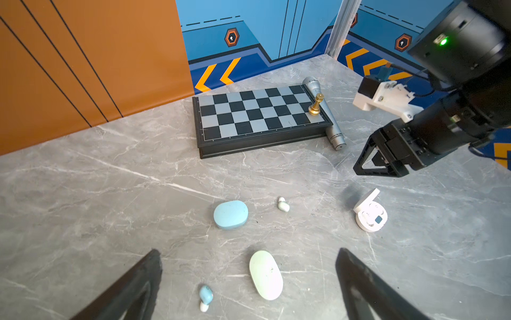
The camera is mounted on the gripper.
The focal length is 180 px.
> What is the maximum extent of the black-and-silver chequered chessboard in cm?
It measures roughly 31.1 cm.
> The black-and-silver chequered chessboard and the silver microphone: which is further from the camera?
The silver microphone, it's more distant.
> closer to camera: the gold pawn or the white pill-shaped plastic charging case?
The white pill-shaped plastic charging case is in front.
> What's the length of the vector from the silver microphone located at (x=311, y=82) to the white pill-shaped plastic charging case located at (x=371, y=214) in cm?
I'd say 34.6 cm.
